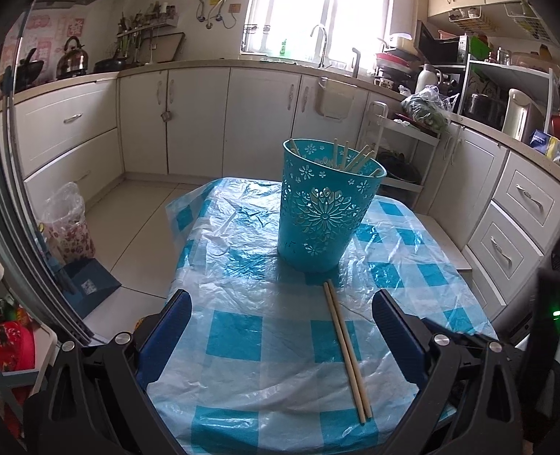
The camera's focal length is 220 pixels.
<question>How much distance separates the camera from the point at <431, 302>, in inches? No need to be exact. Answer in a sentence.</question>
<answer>The point at <431, 302> appears at a camera distance of 12 inches.</answer>
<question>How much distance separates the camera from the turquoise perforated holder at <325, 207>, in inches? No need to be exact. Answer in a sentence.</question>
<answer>The turquoise perforated holder at <325, 207> appears at a camera distance of 10 inches.</answer>
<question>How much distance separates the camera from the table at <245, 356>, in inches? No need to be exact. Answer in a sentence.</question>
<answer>The table at <245, 356> appears at a camera distance of 8 inches.</answer>
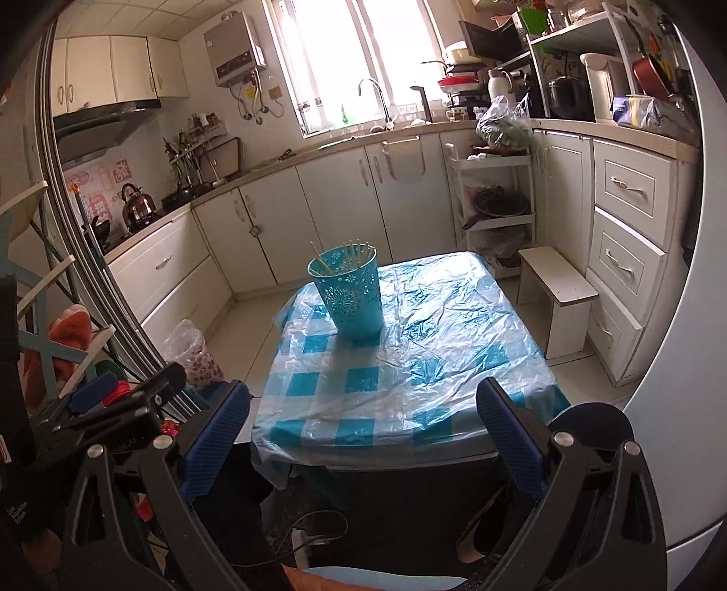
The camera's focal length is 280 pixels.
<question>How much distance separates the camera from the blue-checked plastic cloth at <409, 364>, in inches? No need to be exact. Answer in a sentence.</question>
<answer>The blue-checked plastic cloth at <409, 364> appears at a camera distance of 18 inches.</answer>
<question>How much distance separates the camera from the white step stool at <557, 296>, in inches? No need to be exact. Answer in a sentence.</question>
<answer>The white step stool at <557, 296> appears at a camera distance of 29 inches.</answer>
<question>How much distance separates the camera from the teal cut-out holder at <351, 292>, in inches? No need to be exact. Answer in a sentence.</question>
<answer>The teal cut-out holder at <351, 292> appears at a camera distance of 20 inches.</answer>
